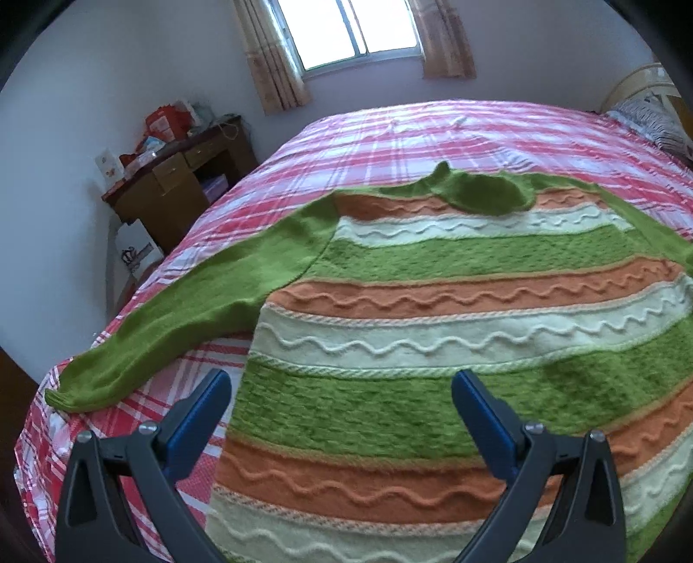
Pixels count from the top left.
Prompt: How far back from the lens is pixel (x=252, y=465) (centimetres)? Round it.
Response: 12 cm

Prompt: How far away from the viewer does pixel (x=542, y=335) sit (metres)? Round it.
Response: 0.12 m

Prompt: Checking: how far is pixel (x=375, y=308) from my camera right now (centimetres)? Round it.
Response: 18 cm

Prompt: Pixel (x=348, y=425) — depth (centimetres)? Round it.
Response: 13 cm

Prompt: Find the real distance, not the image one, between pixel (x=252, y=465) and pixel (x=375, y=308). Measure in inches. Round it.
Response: 5 in

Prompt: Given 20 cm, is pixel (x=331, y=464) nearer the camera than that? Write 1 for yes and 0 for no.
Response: 1

